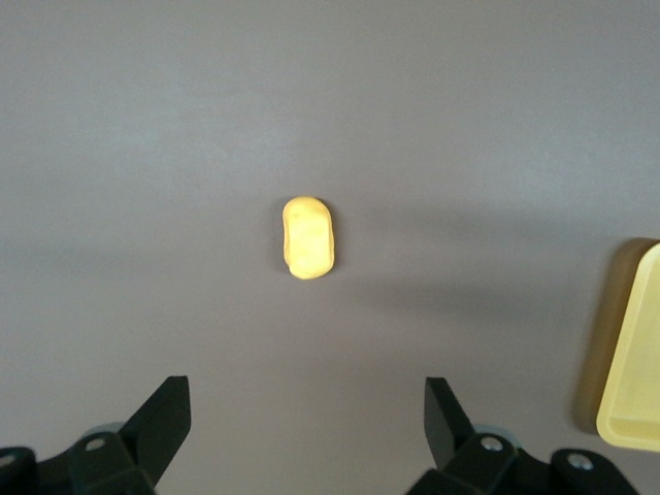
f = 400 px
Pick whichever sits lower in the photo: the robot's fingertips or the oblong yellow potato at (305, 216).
The robot's fingertips.
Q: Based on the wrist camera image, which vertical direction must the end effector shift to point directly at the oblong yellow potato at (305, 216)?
Up.
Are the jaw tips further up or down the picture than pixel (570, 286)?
Down.
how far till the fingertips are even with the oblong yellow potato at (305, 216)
25.4 centimeters.
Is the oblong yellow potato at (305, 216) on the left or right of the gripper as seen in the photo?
Left.
